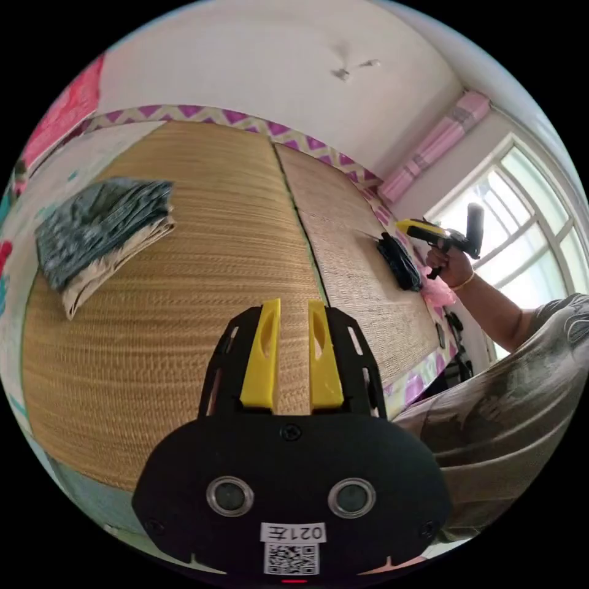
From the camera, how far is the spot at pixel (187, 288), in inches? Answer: 14.3 inches.
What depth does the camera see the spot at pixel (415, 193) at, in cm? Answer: 147.6 centimetres.
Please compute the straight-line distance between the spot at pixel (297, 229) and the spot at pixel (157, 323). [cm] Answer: 57.5 centimetres.
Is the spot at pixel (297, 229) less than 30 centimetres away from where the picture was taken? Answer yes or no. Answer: No.
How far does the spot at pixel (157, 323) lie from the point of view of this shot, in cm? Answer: 29.6 centimetres.
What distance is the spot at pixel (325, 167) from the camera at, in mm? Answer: 1382 millimetres.
